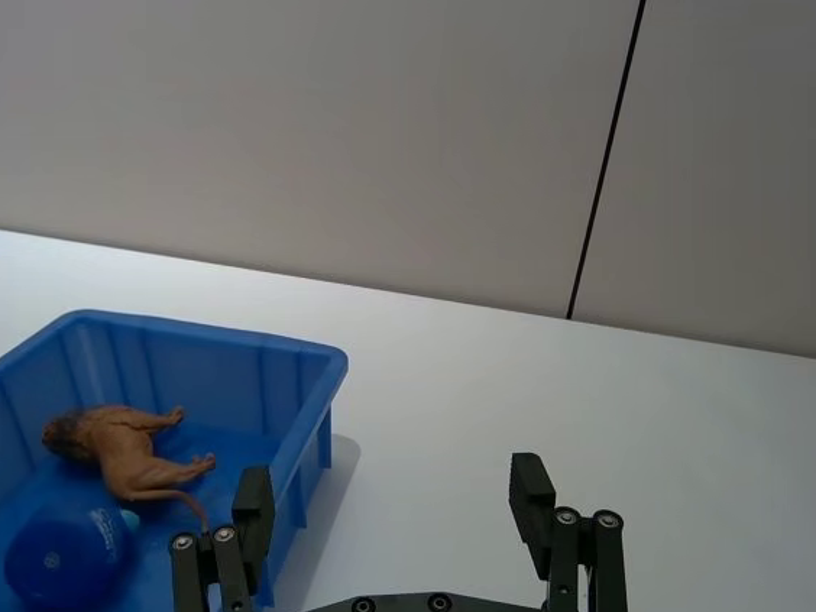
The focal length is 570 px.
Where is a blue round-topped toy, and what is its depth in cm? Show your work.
Position in the image: (67, 554)
Opposite edges: (71, 505), (71, 608)
Size in pixels = 608 - 505 = 103 px
Actual size ≈ 4.4 cm
Distance = focal length × actual size / size in pixels = 570 × 4.4 / 103 = 24.3 cm
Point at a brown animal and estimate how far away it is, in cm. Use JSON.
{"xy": [112, 437], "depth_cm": 30.6}
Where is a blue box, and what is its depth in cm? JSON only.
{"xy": [253, 391], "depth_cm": 34.0}
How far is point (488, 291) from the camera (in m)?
0.53
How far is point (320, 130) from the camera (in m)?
0.50
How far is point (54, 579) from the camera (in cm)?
24.3
